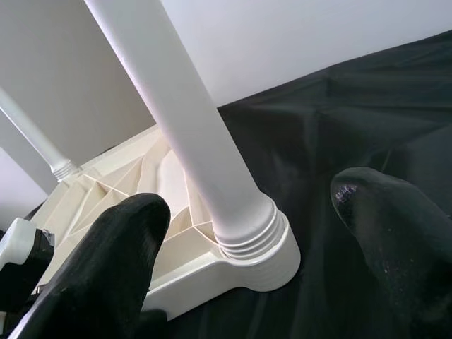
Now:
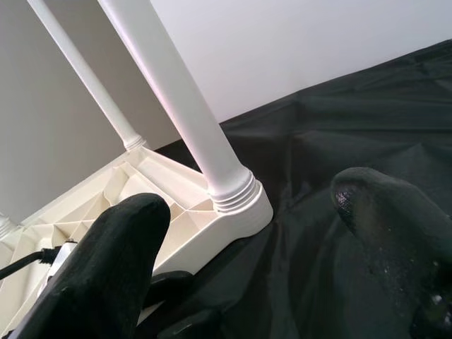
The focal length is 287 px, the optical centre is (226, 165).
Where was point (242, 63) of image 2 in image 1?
[273, 35]
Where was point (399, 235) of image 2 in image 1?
on the gripper
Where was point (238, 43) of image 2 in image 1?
[270, 13]
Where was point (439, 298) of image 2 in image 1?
on the gripper
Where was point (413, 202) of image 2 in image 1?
on the gripper
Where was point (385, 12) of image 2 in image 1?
out of view
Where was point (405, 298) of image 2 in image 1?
on the gripper
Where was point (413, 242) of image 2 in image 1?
on the gripper
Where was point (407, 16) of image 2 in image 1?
out of view
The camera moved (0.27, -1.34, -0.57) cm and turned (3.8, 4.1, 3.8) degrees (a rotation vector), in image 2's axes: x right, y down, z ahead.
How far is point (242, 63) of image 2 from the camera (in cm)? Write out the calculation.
In image 1: (273, 35)
Lens distortion: small
Without the rotation = (273, 35) rotated by (-3.8, -4.1, -3.8) degrees = (243, 56)
Parallax in y = 56 − 63 = -7 px, too small to triangulate
Estimated depth ≈ 67.3 cm
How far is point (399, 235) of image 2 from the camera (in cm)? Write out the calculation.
In image 1: it moves with the camera, so can't triangulate
Estimated depth ≈ 6.8 cm
